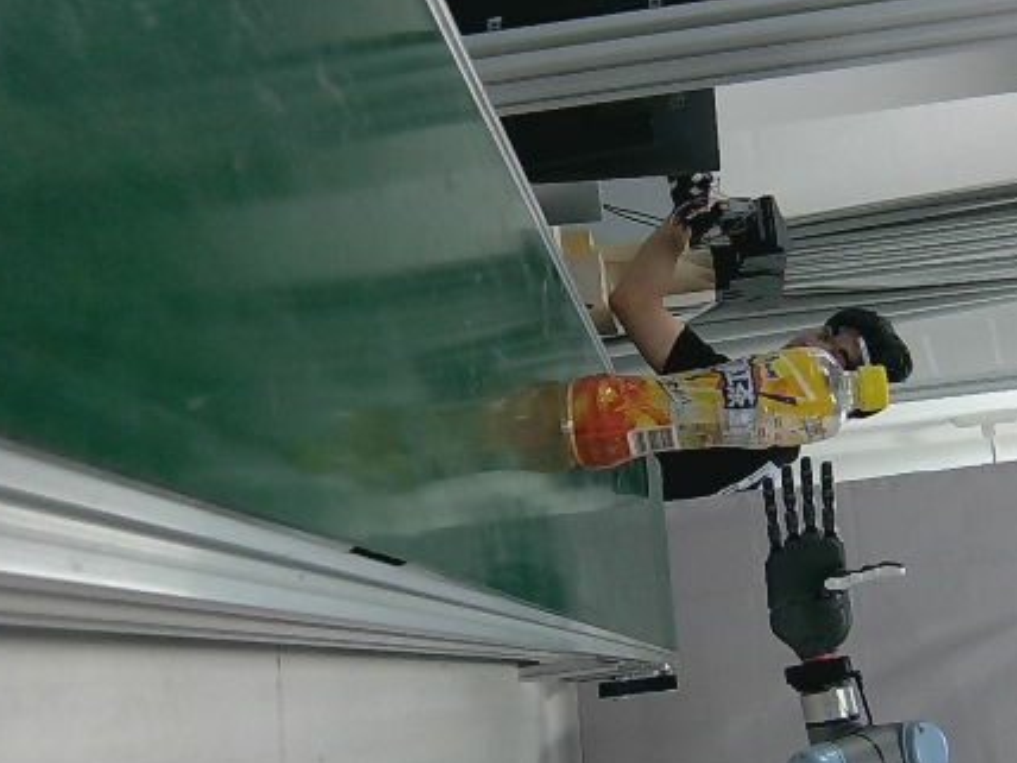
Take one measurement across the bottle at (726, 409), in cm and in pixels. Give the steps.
Actual size: about 5.8 cm
Opposite edges: (720, 364), (731, 444)
Size in pixels = sqrt((731 - 720)^2 + (444 - 364)^2) = 81 px
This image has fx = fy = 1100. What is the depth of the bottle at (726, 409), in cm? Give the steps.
Depth = focal length * actual size / size in pixels = 1100 * 5.8 / 81 = 78.8 cm
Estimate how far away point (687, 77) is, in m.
0.756
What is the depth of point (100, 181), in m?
0.192
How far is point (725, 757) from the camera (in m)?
1.797
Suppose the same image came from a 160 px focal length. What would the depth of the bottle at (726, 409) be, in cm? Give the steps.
Depth = focal length * actual size / size in pixels = 160 * 5.8 / 81 = 11.5 cm
